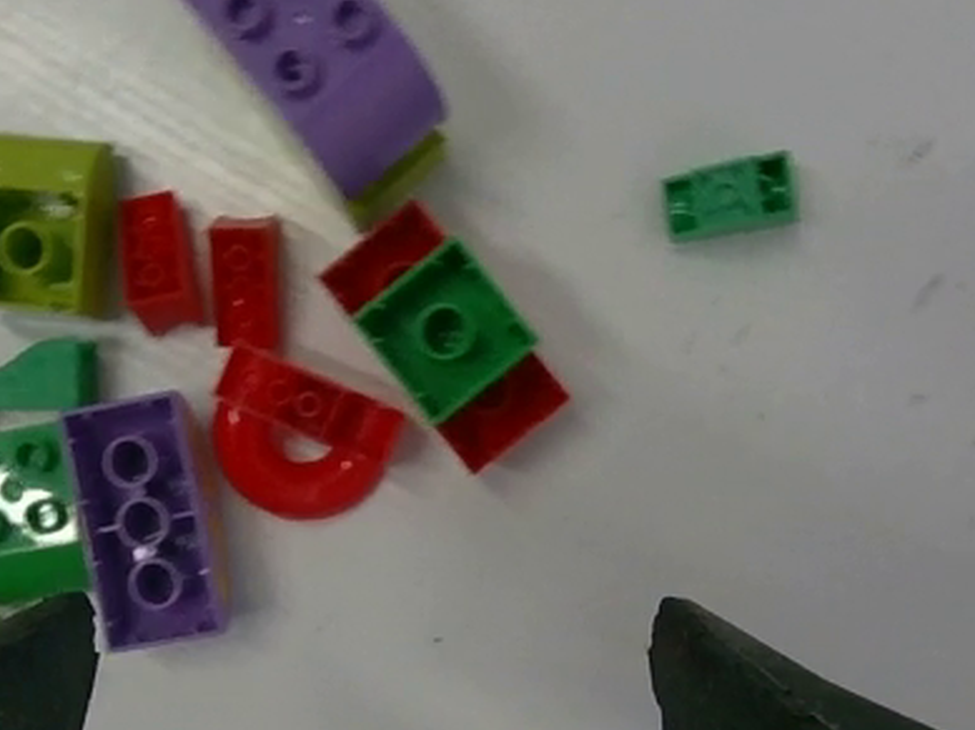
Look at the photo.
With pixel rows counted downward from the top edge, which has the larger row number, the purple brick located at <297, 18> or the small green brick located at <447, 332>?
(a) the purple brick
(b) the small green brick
(b) the small green brick
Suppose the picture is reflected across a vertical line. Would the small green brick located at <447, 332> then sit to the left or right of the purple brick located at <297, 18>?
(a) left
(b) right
(a) left
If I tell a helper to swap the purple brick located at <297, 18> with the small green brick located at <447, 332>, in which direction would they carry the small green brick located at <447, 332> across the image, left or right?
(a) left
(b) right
(a) left
